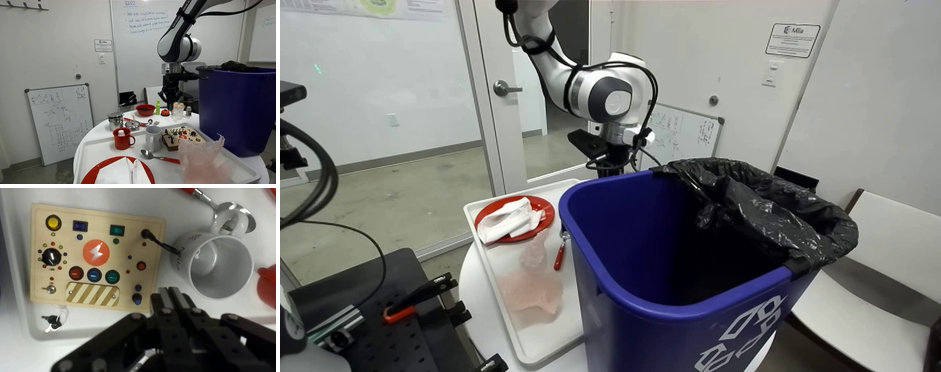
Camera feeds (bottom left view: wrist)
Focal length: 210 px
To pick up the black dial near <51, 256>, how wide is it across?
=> 2.6 centimetres.
